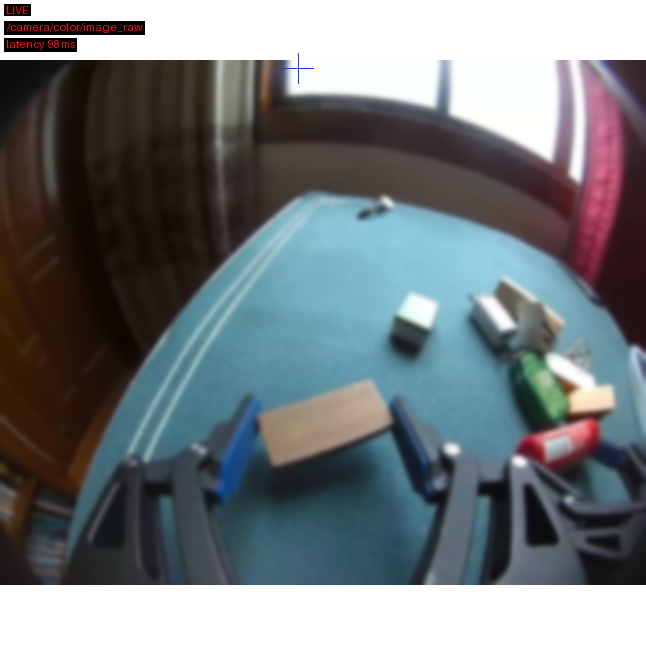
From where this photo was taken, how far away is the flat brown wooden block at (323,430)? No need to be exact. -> 0.10 m
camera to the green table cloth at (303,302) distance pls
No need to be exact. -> 0.21 m
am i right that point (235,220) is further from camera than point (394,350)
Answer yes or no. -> yes
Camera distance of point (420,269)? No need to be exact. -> 0.26 m
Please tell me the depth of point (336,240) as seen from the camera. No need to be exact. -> 0.30 m
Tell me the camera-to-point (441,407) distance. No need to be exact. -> 0.14 m
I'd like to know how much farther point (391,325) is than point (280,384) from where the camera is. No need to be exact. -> 0.04 m
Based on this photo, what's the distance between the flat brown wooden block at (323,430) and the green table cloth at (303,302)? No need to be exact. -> 0.13 m
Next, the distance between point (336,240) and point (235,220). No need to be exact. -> 0.52 m
